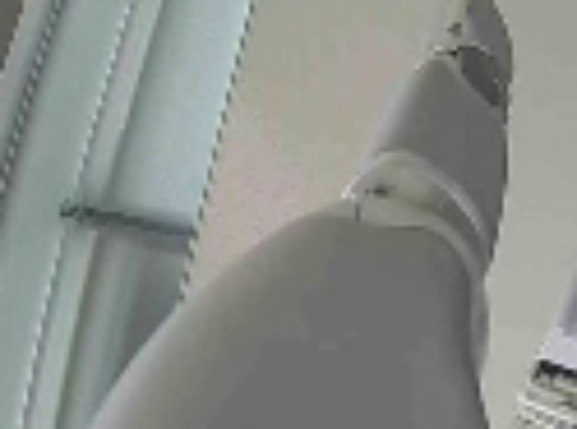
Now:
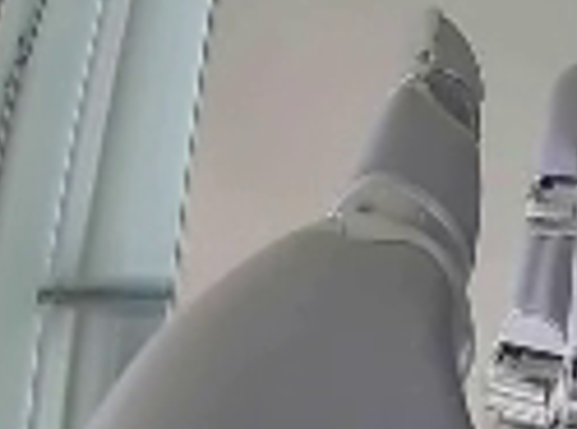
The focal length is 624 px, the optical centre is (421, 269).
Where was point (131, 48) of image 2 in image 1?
out of view
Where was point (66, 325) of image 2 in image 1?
[87, 244]
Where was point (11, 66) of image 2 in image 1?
out of view
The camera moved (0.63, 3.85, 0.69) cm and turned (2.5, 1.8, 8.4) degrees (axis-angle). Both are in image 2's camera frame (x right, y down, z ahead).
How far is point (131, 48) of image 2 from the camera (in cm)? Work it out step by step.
Same point in image 1: out of view, so can't triangulate
Estimated depth ≈ 199.1 cm
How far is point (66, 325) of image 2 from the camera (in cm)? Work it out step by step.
Same point in image 1: (87, 244)
Lens distortion: too large to triangulate
Estimated depth ≈ 186.0 cm
